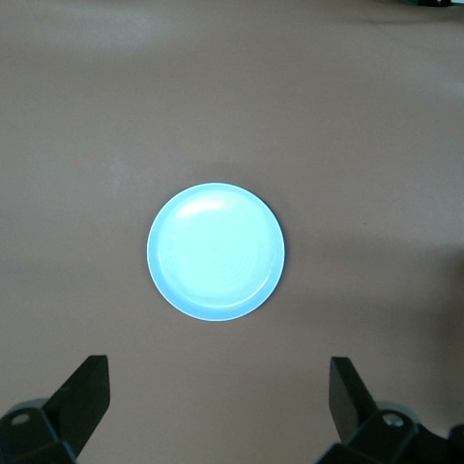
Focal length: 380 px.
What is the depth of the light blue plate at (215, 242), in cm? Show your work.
True size ~ 18.5 cm
Edge pixels: (216, 184), (216, 320)
Apparent size = 320 - 184 = 136 px
Depth = focal length * true size / apparent size = 380 * 18.5 / 136 = 51.7 cm
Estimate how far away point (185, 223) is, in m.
0.52
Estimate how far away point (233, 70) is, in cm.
50.8
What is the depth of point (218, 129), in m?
0.51
